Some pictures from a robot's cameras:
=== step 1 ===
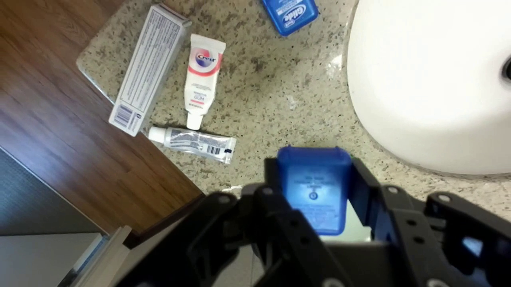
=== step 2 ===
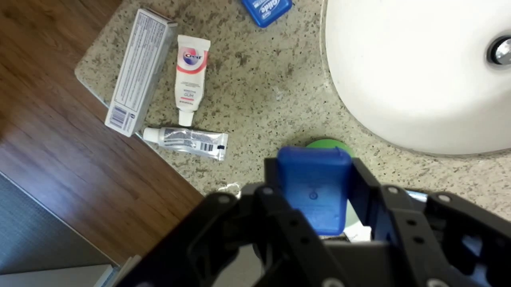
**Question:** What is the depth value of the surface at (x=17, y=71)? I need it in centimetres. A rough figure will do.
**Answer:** around 128 cm

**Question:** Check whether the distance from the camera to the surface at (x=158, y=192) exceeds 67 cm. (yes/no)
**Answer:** yes

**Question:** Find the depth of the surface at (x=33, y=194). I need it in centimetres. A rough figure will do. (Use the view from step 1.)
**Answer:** around 164 cm

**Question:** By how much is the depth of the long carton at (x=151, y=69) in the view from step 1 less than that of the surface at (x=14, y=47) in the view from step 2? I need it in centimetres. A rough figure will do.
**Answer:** 94 cm

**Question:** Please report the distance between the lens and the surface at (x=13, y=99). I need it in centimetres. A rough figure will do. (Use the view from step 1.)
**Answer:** around 136 cm

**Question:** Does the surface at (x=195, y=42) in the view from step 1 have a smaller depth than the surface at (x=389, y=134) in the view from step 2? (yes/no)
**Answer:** yes

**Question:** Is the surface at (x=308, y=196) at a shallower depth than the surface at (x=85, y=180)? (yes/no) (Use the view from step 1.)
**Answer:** yes

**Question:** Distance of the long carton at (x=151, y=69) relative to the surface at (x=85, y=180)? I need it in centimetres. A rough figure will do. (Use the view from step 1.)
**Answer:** around 153 cm

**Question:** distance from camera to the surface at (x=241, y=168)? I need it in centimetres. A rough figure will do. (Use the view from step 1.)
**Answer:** around 37 cm

